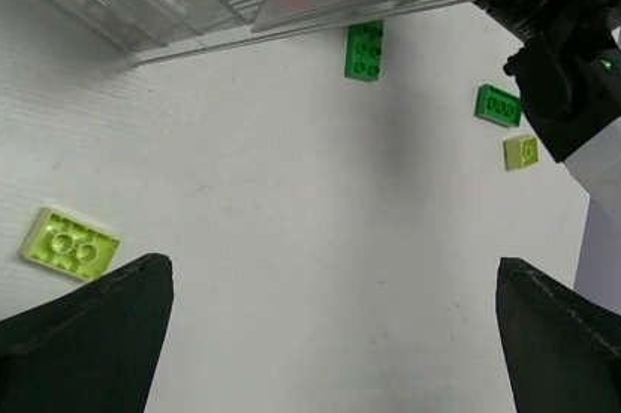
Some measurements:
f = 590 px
Suppose someone insists the yellow-green lego at (521, 151) is not farther from the camera than the small green brick at (62, 243). Are they wrong or right?
[A] wrong [B] right
-> A
If the camera's view of one object were obstructed by the other after lining them up, which would be doing the obstructing, the yellow-green lego at (521, 151) or the small green brick at (62, 243)?
[A] the small green brick [B] the yellow-green lego
-> A
Left or right: which direction should I push the small green brick at (62, 243) to widen its gap from the photo's centre line?
[A] left [B] right
-> A
Turn this picture through a full turn: is the small green brick at (62, 243) then on the left or right of it?
[A] right [B] left
-> B
After spinning the image a half circle, would the yellow-green lego at (521, 151) lie left or right of centre?
[A] left [B] right
-> A
